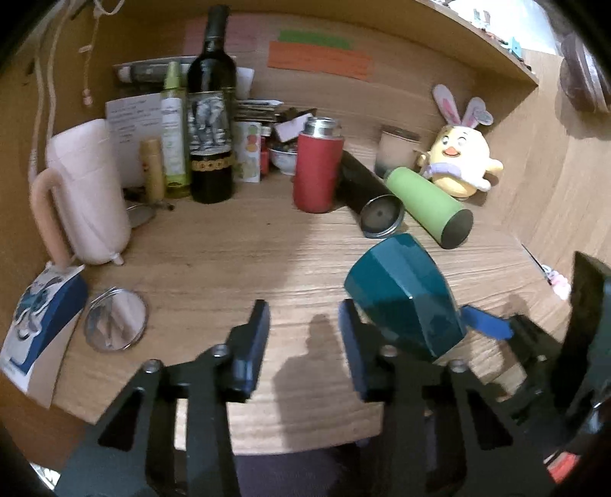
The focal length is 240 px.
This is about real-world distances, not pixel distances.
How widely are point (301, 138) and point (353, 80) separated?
27.6 cm

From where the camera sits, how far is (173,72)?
0.216m

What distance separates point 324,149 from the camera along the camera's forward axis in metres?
0.269

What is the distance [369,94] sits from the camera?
1.384 feet

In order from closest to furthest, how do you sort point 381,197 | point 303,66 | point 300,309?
point 300,309 → point 381,197 → point 303,66

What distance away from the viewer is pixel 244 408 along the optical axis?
0.120m

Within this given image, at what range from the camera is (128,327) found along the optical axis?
14.5 cm

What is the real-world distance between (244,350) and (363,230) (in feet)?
0.780

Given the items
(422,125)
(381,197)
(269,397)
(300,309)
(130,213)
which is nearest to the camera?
(269,397)

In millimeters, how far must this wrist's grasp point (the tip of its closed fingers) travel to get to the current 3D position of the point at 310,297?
75

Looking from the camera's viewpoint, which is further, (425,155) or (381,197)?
(425,155)

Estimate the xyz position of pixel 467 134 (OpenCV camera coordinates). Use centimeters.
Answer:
(36.2, -25.3, 38.7)

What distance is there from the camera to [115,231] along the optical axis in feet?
0.622

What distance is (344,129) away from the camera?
1.545 feet

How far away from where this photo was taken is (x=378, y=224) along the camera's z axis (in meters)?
0.290

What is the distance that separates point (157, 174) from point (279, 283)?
10.15 inches

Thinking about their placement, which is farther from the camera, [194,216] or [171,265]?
[194,216]

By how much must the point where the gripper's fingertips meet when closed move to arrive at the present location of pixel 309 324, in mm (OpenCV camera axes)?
(3, 27, 51)

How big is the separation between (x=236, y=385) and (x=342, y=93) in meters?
0.523

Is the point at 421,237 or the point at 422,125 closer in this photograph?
the point at 421,237

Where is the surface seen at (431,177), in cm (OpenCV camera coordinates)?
(29.5, -16.5, 47.5)

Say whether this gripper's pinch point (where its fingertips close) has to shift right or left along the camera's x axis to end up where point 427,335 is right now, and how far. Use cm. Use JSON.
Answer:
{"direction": "right", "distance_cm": 7.6}

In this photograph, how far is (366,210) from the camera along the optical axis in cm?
26.9

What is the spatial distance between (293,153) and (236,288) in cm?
27.7

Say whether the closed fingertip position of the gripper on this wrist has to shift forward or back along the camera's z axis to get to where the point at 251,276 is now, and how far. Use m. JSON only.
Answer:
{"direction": "forward", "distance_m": 0.087}

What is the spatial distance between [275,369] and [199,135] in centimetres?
27.8

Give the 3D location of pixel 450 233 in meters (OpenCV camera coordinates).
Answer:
(0.195, -0.020, 0.274)
